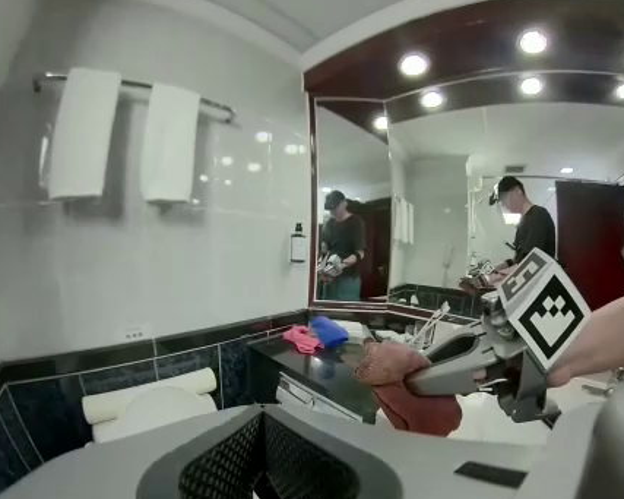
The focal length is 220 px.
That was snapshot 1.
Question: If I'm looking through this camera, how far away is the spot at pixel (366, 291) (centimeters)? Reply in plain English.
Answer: It's 109.1 cm away.

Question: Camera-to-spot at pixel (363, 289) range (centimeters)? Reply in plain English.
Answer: The camera is 109.1 cm from the spot at pixel (363, 289).

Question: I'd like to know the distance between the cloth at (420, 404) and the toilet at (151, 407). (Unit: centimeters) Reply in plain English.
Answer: Looks like 53.8 cm.

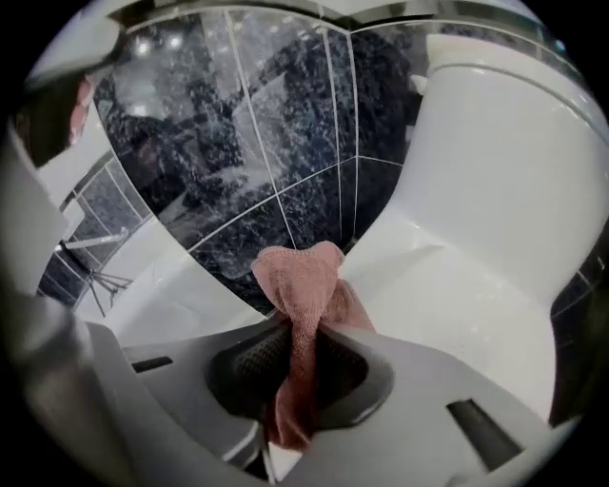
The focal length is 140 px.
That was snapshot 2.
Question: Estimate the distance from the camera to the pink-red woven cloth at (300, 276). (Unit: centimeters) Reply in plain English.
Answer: That's 10.7 cm.

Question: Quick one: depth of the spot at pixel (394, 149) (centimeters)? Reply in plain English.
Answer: Around 33.5 cm.

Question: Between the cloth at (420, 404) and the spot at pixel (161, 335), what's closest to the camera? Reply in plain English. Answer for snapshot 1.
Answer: Going with the cloth at (420, 404).

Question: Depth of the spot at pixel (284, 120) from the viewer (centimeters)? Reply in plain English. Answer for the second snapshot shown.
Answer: 23.4 cm.

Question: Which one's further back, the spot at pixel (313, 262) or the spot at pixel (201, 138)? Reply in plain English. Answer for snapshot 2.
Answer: Probably the spot at pixel (201, 138).

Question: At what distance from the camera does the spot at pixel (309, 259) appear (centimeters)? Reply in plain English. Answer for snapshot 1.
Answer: Approximately 103.8 cm.

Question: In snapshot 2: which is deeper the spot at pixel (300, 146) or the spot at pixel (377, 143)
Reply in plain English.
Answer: the spot at pixel (377, 143)

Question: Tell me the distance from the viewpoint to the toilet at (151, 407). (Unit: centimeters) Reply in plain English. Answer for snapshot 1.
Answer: The camera is 33.4 cm from the toilet at (151, 407).

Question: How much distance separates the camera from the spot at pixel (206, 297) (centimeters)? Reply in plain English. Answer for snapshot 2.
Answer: The spot at pixel (206, 297) sits about 32.7 cm away.

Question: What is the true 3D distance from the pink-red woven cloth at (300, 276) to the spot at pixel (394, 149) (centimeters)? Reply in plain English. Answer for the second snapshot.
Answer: Straight line: 46.4 cm.

